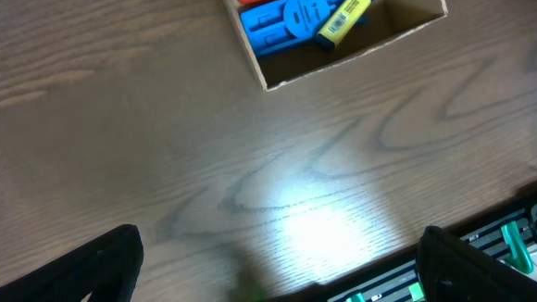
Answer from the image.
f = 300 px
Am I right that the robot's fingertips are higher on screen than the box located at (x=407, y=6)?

no

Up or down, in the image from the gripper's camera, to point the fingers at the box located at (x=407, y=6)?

up

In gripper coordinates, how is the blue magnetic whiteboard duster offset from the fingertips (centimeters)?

right by 0.5 cm / up by 3.6 cm / forward by 29.2 cm

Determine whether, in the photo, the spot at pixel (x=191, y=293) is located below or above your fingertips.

below

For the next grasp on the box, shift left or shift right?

right

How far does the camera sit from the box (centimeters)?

around 33.5 cm

